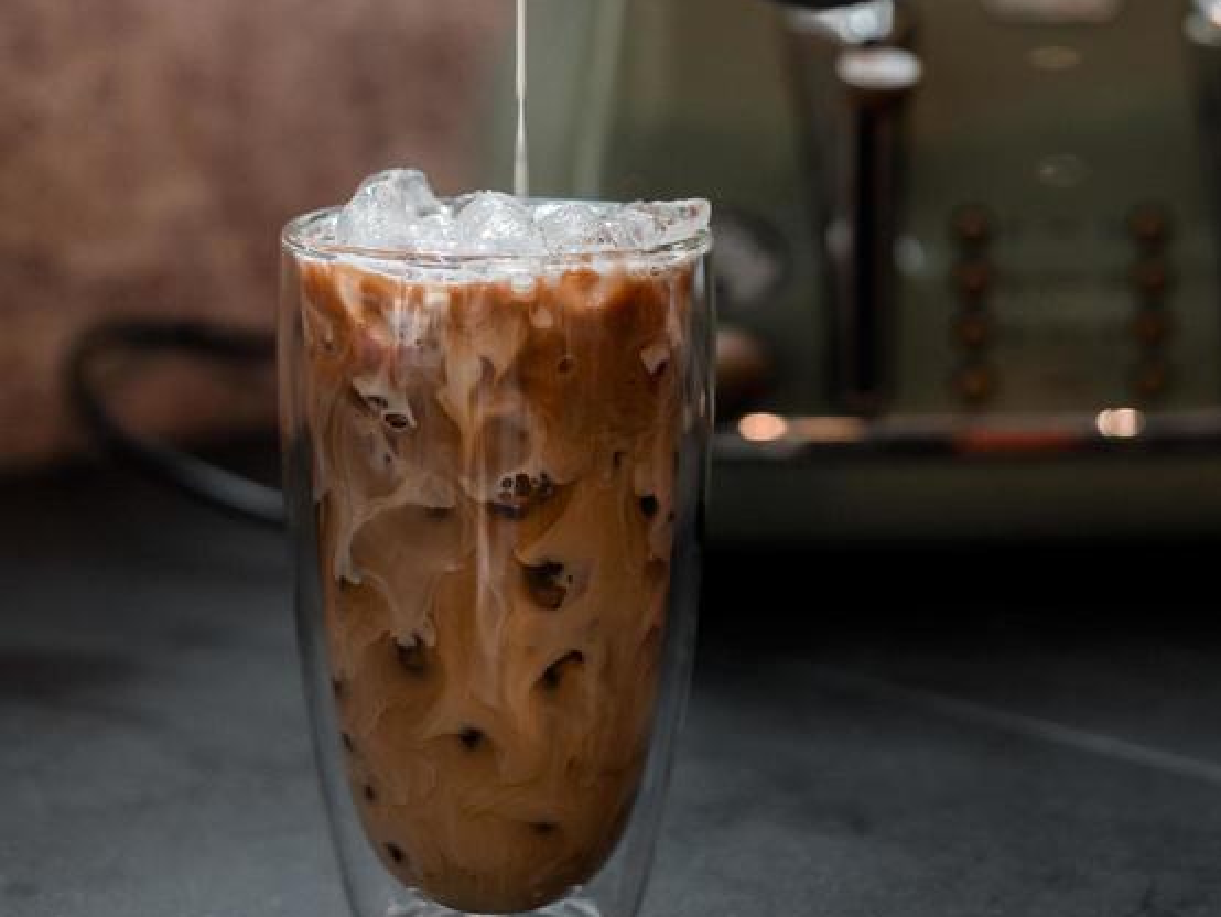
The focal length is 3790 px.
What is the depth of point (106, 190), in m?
1.035
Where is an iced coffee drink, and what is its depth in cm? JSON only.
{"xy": [492, 516], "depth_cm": 65.8}
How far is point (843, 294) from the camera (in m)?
0.867
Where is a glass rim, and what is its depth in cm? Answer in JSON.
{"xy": [488, 256], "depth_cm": 65.4}
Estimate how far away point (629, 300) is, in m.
0.663
